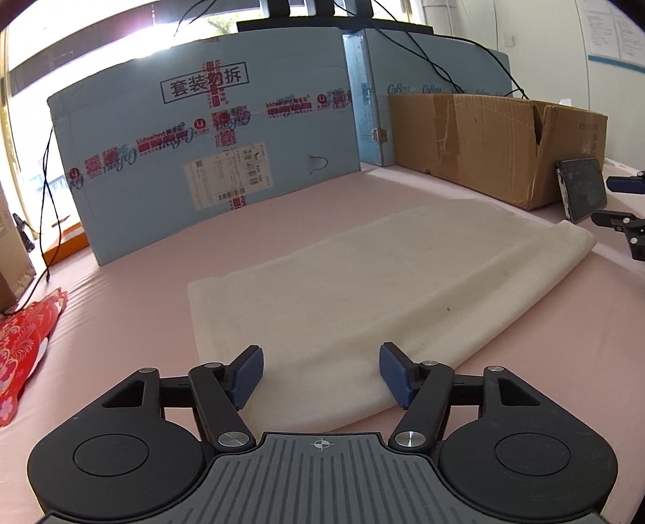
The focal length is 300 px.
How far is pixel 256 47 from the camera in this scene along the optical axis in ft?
1.138

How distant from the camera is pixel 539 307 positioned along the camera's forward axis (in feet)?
0.567

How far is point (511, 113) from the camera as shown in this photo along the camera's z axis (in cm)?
26.2

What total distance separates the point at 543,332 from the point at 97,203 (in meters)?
0.516

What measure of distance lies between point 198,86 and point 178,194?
0.165 metres

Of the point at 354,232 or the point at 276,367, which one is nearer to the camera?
the point at 276,367

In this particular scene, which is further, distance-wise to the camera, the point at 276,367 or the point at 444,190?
the point at 444,190

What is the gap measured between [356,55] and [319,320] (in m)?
0.518

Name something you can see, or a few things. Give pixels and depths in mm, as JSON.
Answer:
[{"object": "pink tabletop", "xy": [133, 306], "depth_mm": 255}, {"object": "blue box", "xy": [210, 161], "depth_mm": 397}, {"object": "cream shopping bag", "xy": [375, 290], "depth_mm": 208}]

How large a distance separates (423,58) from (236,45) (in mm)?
367

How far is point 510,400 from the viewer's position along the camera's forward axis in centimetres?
7.5

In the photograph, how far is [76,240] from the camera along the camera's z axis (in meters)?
0.460

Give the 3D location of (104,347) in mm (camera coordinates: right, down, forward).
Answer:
(-192, 60, 207)

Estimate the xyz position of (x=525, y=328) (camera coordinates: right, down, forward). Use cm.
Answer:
(13.0, 3.2, 16.1)

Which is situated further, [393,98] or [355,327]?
[393,98]

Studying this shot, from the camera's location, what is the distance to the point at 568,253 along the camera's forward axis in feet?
0.639

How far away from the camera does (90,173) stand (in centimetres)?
30.7

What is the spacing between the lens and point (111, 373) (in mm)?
180
